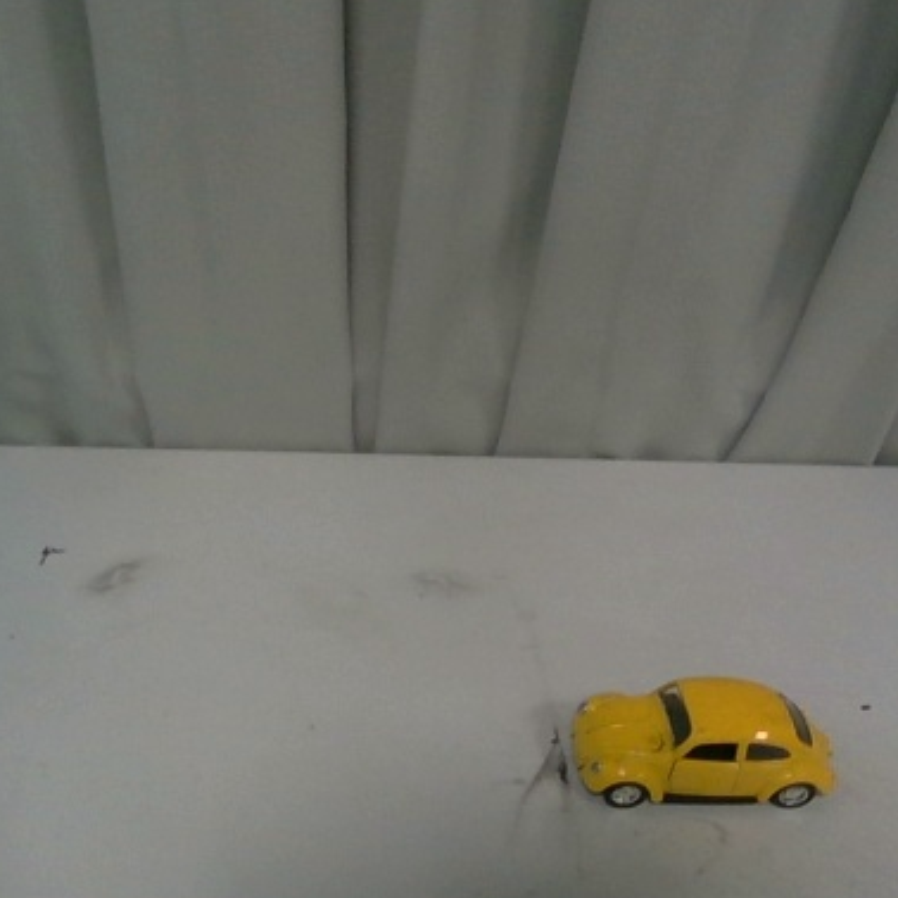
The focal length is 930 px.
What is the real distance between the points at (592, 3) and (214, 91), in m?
0.174
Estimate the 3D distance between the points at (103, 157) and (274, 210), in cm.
8.9
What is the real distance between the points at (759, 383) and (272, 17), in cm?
33.8
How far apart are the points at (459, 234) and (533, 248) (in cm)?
4.3
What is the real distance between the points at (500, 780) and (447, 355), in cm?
25.1
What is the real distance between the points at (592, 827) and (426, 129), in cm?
32.4
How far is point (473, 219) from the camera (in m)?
0.486
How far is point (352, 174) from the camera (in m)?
0.480
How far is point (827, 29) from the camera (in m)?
0.430
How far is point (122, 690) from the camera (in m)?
0.441
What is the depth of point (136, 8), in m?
0.412
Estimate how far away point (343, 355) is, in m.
0.542
